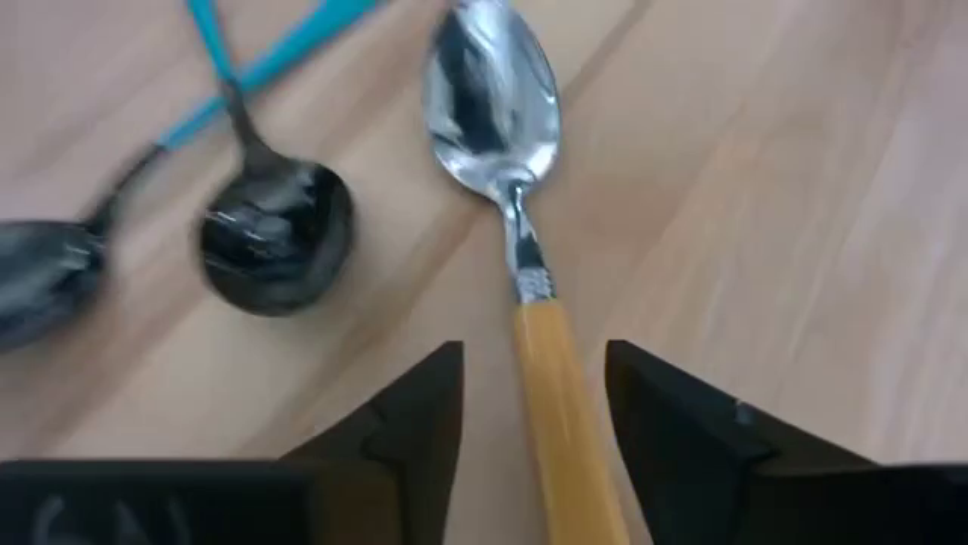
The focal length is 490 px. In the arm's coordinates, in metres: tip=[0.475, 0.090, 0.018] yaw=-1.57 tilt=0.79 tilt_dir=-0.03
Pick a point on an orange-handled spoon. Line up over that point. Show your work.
Orange-handled spoon: at (521, 273)
Spot straight below the gripper: (527, 371)
Gap right in the picture: about 0.000 m
Gap up in the picture: about 0.027 m
Picture right, in the arm's axes = (cos(yaw), sin(yaw)) = (cos(-1.57), sin(-1.57)) = (0.001, -1.000)
Picture up, in the arm's axes = (-sin(yaw), cos(yaw)) = (1.000, 0.001)
Move = gap right * picture right + gap up * picture up = 0.000 * (0.001, -1.000) + 0.027 * (1.000, 0.001) = (0.027, 0.000) m
New position = tip + move = (0.475, 0.090) + (0.027, 0.000) = (0.502, 0.090) m
Distance to move = sqrt(0.027^2 + 0.000^2) = 0.027 m
Already lined up (within 0.02 m)? 0.027 >= 0.02, so no
